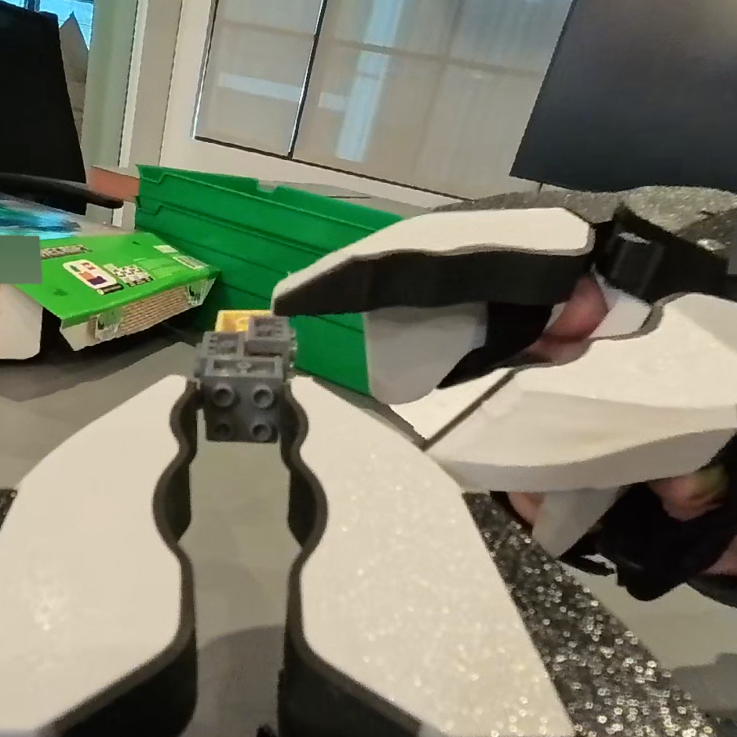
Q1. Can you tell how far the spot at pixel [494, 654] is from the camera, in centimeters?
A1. 7.3 cm.

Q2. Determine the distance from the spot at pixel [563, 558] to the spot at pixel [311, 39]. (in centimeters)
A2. 448.0 cm.

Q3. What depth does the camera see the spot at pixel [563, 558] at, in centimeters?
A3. 17.1 cm.

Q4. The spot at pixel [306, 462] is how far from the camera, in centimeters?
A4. 10.0 cm.

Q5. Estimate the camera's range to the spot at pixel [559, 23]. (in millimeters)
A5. 3935 mm.

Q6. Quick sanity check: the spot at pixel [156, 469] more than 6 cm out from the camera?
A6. Yes.

